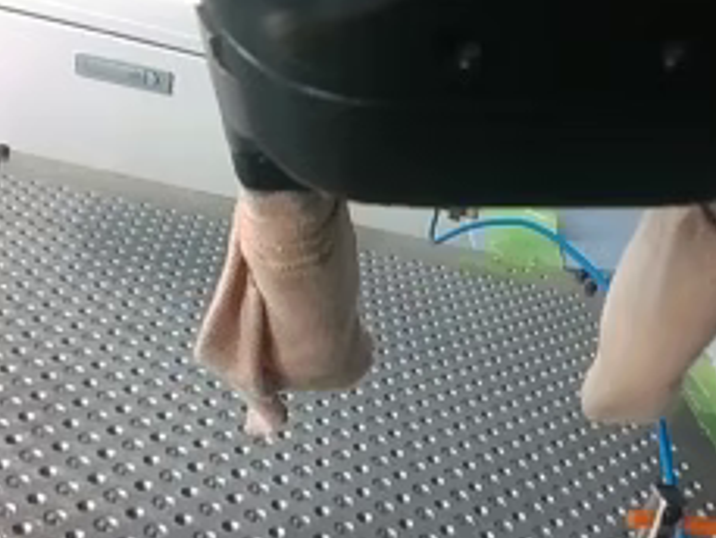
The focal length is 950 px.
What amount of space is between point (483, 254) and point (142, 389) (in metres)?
0.412

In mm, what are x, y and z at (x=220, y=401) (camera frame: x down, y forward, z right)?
(70, 506, -72)

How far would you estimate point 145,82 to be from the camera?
1047 millimetres

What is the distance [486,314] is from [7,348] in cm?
34.2

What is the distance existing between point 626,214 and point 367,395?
0.463m

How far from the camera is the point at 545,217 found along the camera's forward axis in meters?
0.897

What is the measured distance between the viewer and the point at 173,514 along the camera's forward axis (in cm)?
41.2

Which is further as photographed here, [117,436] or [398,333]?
[398,333]

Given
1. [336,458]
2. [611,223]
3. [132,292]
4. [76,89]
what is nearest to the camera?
[336,458]

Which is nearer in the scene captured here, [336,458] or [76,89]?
[336,458]

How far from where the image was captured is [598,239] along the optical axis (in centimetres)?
90.2

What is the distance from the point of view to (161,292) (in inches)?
24.27

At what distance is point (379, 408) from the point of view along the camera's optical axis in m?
0.536

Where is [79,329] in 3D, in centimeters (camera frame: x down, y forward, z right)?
(3.4, 54.6, -15.5)

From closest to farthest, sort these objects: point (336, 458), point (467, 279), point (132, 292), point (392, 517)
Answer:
point (392, 517)
point (336, 458)
point (132, 292)
point (467, 279)

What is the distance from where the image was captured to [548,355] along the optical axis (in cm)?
66.3

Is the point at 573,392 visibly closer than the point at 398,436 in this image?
No

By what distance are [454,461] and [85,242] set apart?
0.311 metres

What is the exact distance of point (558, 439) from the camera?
0.548 metres

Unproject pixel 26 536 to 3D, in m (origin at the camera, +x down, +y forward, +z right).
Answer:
(0.105, 0.381, -0.129)

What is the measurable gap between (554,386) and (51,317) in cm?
31.3

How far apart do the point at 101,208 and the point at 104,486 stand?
0.350m

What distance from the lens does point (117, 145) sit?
41.91 inches
